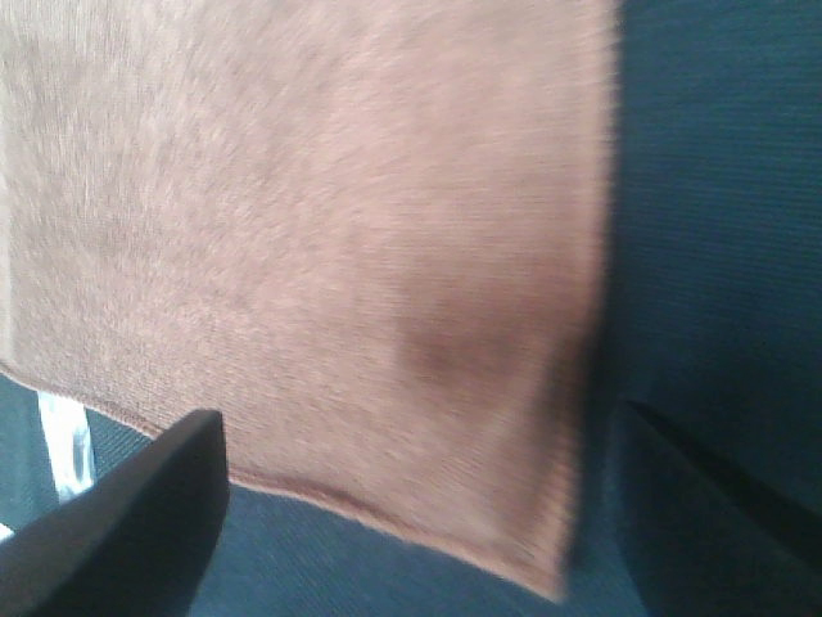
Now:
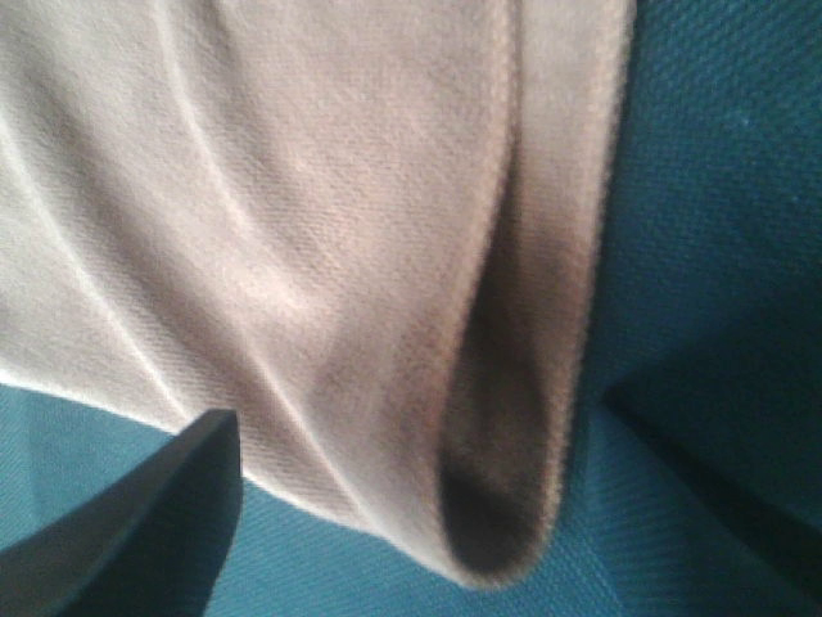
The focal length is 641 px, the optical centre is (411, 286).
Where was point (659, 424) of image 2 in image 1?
on the gripper
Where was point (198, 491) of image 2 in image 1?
on the gripper
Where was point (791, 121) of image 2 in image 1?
out of view
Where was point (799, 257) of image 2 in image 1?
out of view
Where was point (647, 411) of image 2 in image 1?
on the gripper
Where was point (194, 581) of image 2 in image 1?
on the gripper
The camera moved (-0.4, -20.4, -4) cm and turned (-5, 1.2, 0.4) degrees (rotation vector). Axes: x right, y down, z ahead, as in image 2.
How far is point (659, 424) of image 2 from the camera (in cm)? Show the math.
Match in image 1: it moves with the camera, so can't triangulate
Depth by eye ~ 11.8 cm
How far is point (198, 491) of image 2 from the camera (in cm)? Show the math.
Match in image 1: it moves with the camera, so can't triangulate
Depth by eye ~ 9.7 cm
